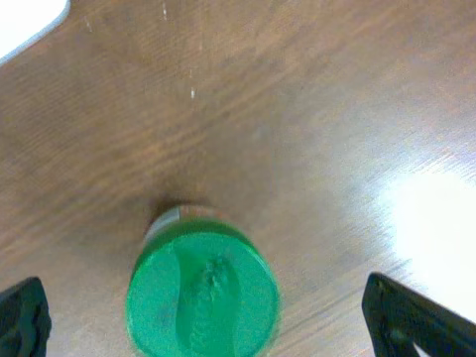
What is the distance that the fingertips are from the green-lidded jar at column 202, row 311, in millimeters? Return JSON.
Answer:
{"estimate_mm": 42}
